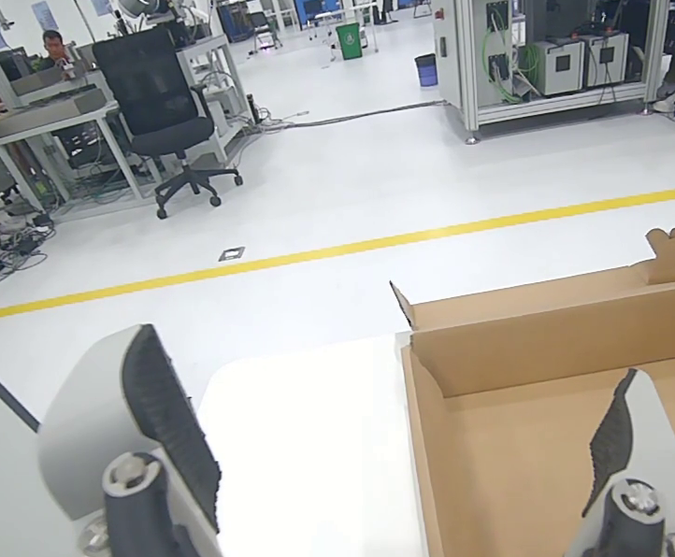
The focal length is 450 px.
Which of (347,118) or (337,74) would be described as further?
(337,74)

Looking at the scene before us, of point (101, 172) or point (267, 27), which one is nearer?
point (101, 172)

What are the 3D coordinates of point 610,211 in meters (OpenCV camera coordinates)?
(1.229, -0.313, 1.948)

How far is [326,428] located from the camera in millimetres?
396

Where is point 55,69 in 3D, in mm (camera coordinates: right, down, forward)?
(-2416, -1783, 4254)

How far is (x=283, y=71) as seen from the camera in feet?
19.235

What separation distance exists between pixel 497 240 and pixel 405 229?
476 millimetres

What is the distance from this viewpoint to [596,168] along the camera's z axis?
7.623 ft

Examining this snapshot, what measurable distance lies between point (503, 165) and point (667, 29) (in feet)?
4.518

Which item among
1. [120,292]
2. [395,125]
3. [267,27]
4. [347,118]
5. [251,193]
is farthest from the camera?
[267,27]

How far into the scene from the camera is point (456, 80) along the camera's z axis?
9.674ft

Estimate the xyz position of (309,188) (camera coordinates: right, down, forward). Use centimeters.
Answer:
(-16.9, -56.4, 297.9)

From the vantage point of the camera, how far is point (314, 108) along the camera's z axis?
4.481 metres

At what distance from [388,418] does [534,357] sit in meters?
0.140

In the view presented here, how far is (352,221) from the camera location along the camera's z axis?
2.450 meters

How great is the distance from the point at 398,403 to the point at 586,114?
3289mm

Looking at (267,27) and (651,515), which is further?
(267,27)

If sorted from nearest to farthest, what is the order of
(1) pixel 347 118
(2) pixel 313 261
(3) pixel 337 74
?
1. (2) pixel 313 261
2. (1) pixel 347 118
3. (3) pixel 337 74

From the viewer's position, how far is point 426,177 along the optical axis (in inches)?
106.13

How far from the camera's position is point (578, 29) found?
10.052 feet

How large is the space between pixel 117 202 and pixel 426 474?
12.605 ft

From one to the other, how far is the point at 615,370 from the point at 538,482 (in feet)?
0.456

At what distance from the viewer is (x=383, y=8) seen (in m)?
6.278
